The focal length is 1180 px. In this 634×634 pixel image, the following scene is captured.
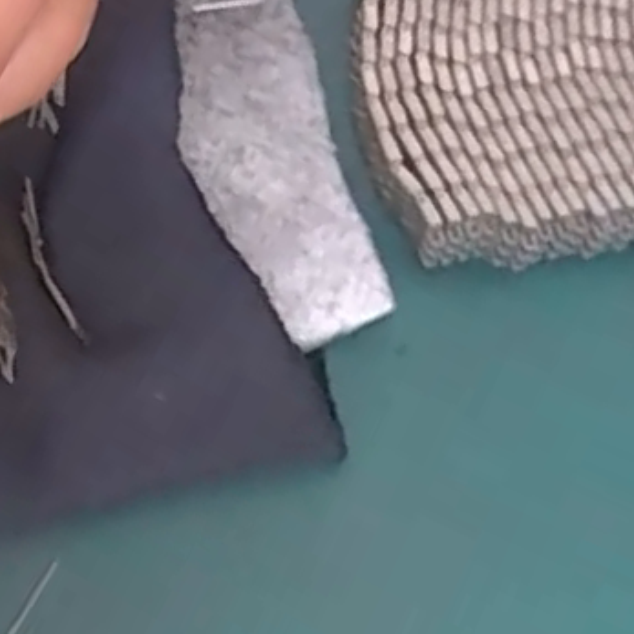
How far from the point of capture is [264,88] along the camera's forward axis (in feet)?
0.998

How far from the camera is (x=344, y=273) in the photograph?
28.7cm

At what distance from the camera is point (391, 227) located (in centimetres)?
30.5

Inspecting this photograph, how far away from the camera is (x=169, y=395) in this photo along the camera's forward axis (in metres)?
0.271

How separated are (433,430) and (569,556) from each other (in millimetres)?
42

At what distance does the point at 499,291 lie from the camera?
11.89 inches

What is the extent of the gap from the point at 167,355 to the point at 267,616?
0.063 meters

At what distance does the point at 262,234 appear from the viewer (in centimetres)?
29.1

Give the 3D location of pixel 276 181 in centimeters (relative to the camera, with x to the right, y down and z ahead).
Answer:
(-1.0, -3.4, 29.6)

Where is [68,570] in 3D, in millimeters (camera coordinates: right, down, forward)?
(-56, 57, 268)

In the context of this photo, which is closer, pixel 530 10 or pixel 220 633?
pixel 220 633

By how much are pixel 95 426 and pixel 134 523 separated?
2.4 cm

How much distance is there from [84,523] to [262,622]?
0.046 m

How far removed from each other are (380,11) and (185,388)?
0.113 meters

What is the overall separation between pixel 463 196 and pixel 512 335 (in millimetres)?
38

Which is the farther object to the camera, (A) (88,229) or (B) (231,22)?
(B) (231,22)

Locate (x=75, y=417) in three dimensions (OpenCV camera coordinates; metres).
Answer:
(-0.056, 0.023, 0.271)

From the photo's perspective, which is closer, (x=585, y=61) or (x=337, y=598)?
(x=337, y=598)

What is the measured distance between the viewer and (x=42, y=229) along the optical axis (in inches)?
11.18

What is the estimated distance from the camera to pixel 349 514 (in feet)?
0.914

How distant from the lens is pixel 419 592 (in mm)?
274
